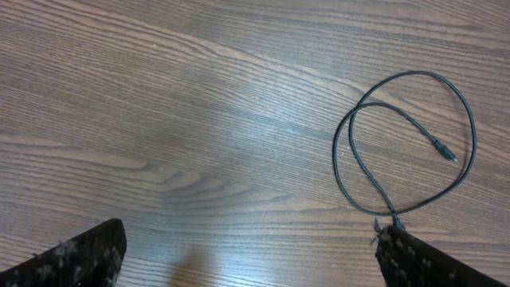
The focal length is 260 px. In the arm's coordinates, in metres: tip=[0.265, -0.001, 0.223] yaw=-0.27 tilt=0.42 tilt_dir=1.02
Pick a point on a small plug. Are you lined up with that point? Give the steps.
Small plug: pixel (443, 150)
Going straight down, the gripper lands at: (232, 160)
Error right in the picture ≈ 0.289 m
Error up in the picture ≈ 0.014 m
Picture right, in the arm's axes = (cos(yaw), sin(yaw)) = (cos(-0.27), sin(-0.27)) = (0.964, -0.267)
Picture up, in the arm's axes = (-sin(yaw), cos(yaw)) = (0.267, 0.964)
Move = error right × picture right + error up × picture up = 0.289 × (0.964, -0.267) + 0.014 × (0.267, 0.964) = (0.282, -0.064) m
Target = tip + move = (0.265, -0.001) + (0.282, -0.064) = (0.547, -0.065) m
Length of the move = √(0.282² + (-0.064)²) = 0.289 m
Lined up (within 0.02 m)? 0.289 ≥ 0.02, so no
